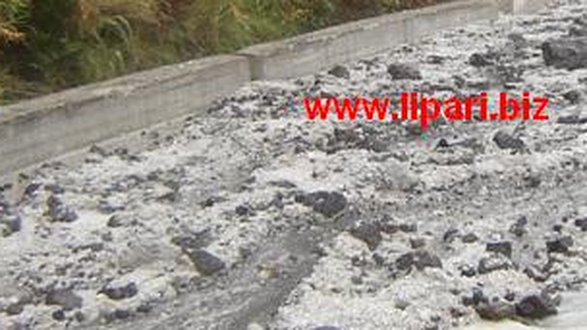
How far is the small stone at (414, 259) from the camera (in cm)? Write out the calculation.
Opposite edges: (393, 265), (439, 257)
Physical size ≈ 19.0 cm
Size in the image = √((439 - 393)² + (265 - 257)²) = 47 px
Focal length ≈ 1330 px
Depth = focal length · physical size / size in the image = 1330 · 19.0 / 47 = 537.7 cm
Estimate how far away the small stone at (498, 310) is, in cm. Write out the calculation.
Opposite edges: (476, 312), (515, 309)
Physical size ≈ 15.2 cm
Size in the image = √((515 - 476)² + (312 - 309)²) = 39 px
Depth = focal length · physical size / size in the image = 1330 · 15.2 / 39 = 518.4 cm
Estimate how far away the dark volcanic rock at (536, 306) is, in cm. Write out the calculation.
Opposite edges: (514, 308), (557, 305)
Physical size ≈ 16.2 cm
Size in the image = √((557 - 514)² + (308 - 305)²) = 43 px
Depth = focal length · physical size / size in the image = 1330 · 16.2 / 43 = 501.1 cm
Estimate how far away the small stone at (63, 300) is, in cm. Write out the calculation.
Opposite edges: (44, 299), (82, 299)
Physical size ≈ 14.4 cm
Size in the image = 82 - 44 = 38 px
Depth = focal length · physical size / size in the image = 1330 · 14.4 / 38 = 504.0 cm
